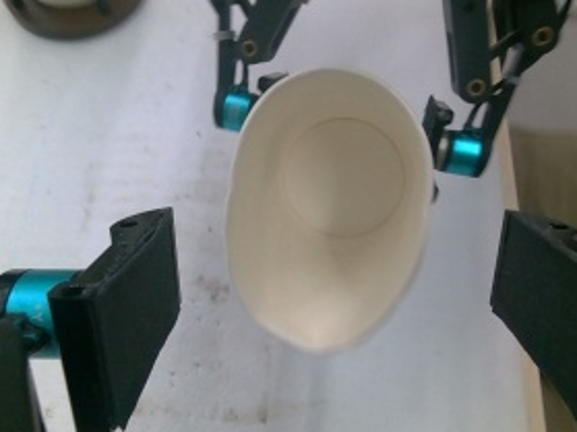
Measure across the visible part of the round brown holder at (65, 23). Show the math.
Real size ≈ 8.7 cm
Edge pixels: (11, 11), (133, 11)
Size in pixels = 133 - 11 = 122 px
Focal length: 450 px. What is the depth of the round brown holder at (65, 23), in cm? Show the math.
Distance = focal length * real size / size in pixels = 450 * 8.7 / 122 = 32.1 cm
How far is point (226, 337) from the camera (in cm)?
25.4
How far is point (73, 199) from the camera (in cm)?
28.3
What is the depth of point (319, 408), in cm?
24.1
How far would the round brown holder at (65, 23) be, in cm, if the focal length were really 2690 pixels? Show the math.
Distance = focal length * real size / size in pixels = 2690 * 8.7 / 122 = 191.8 cm
